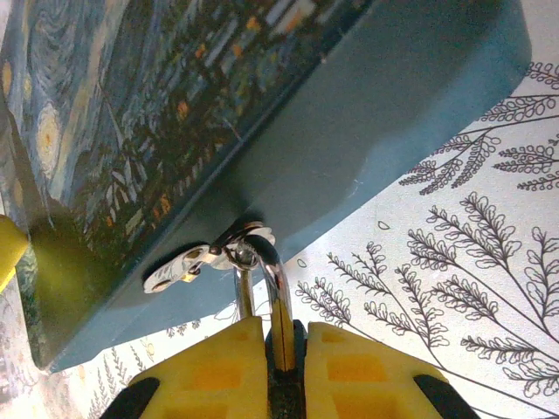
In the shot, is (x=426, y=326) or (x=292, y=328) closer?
(x=292, y=328)

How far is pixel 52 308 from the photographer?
0.357 ft

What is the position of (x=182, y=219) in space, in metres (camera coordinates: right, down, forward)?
(-0.020, 0.002, 0.068)

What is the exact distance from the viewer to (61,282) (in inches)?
4.08

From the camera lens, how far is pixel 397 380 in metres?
0.063

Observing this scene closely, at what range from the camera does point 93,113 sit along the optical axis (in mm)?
89

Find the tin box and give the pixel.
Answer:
(393, 113)

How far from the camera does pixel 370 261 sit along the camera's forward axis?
11.7 cm

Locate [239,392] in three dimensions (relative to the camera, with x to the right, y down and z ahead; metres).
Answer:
(-0.007, 0.032, 0.059)

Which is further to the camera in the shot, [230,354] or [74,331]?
[74,331]

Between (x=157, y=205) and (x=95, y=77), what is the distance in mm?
43

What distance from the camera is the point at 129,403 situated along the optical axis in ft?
0.186

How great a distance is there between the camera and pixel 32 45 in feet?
0.376

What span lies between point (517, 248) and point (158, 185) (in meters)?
0.092

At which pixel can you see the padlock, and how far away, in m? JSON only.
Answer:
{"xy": [279, 292], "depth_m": 0.081}

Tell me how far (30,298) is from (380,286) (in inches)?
4.97

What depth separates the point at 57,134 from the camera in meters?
0.105

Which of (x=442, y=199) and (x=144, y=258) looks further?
(x=442, y=199)

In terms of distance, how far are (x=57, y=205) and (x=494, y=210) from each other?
128mm
